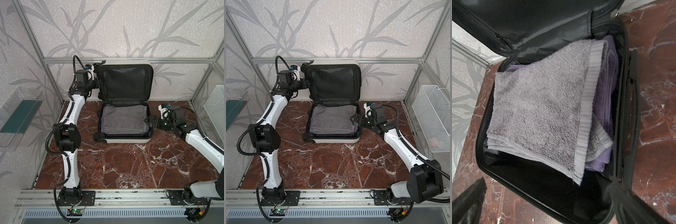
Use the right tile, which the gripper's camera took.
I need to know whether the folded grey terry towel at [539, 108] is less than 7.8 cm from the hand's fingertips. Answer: No.
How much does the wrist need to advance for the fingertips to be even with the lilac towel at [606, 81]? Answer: I'd say 0.144 m.
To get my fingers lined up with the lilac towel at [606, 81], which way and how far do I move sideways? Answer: Roughly 0.103 m to the right.
